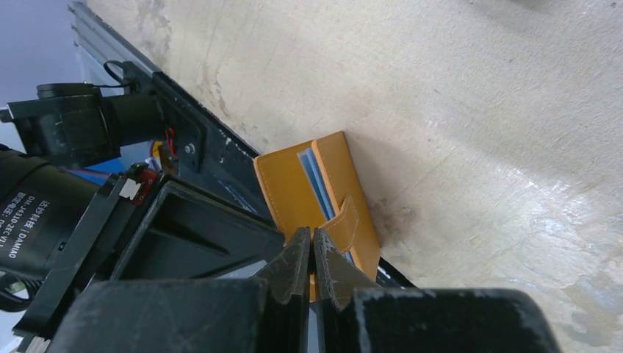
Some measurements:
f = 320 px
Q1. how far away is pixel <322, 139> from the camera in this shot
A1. approx. 20.5 centimeters

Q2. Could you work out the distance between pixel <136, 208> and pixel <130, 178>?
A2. approx. 1.6 centimeters

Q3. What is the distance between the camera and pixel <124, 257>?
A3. approx. 15.8 centimeters

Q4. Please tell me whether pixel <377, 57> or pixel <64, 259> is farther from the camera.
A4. pixel <377, 57>

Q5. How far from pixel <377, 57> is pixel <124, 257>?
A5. approx. 19.2 centimeters

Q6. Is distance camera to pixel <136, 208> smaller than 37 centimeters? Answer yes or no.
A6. yes

